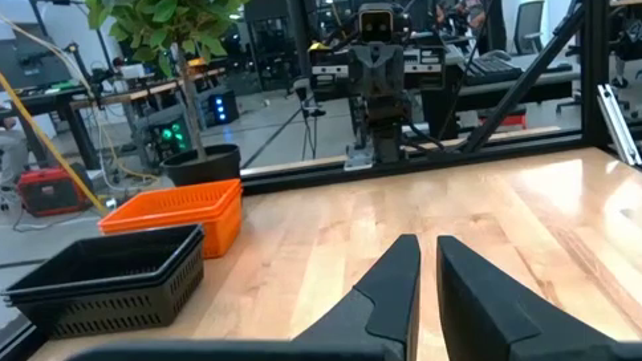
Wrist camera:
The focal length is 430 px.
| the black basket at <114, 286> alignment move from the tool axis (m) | 0.26 to the left, 0.17 down |
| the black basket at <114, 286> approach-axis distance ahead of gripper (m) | 0.24 |
